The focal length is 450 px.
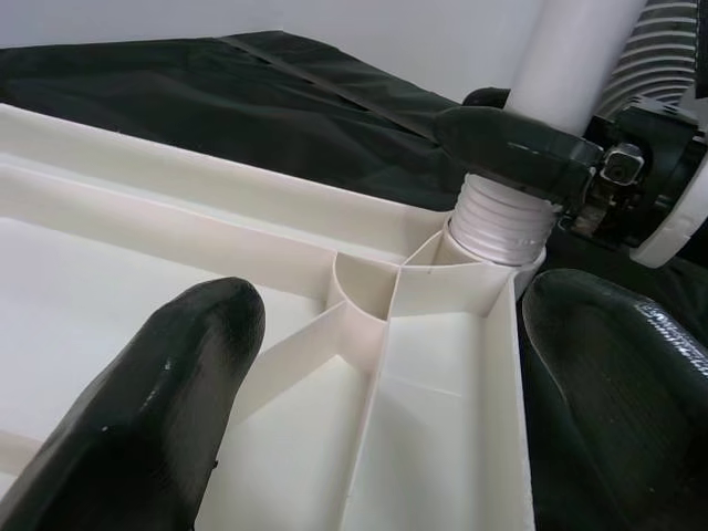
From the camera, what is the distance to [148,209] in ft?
0.698

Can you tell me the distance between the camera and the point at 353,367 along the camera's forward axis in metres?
0.194

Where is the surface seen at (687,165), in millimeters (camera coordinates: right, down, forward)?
(118, -36, 162)

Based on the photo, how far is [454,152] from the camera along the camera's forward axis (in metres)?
0.188

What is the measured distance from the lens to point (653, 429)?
6.4 cm

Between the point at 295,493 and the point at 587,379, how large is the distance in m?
0.114

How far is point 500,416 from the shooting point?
0.551ft

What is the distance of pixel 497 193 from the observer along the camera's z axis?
198mm

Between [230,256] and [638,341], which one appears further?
[230,256]

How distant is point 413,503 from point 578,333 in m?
0.099

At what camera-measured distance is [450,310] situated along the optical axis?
22.0cm

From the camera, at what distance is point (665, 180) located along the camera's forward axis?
165mm

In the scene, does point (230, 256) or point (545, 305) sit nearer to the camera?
point (545, 305)

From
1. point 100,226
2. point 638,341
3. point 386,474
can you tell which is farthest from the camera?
point 100,226

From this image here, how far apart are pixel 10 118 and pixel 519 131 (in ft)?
0.824

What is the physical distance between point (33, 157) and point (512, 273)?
260mm

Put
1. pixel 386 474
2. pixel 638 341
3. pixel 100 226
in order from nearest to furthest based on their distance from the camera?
pixel 638 341, pixel 386 474, pixel 100 226

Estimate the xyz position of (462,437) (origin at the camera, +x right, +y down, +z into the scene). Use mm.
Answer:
(39, 66, 171)

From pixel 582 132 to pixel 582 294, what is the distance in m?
0.130

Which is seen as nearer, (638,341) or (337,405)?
(638,341)

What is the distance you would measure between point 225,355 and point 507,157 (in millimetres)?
138

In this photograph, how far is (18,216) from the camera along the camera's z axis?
0.229 meters

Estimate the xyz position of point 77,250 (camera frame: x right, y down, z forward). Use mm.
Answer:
(-142, -7, 223)
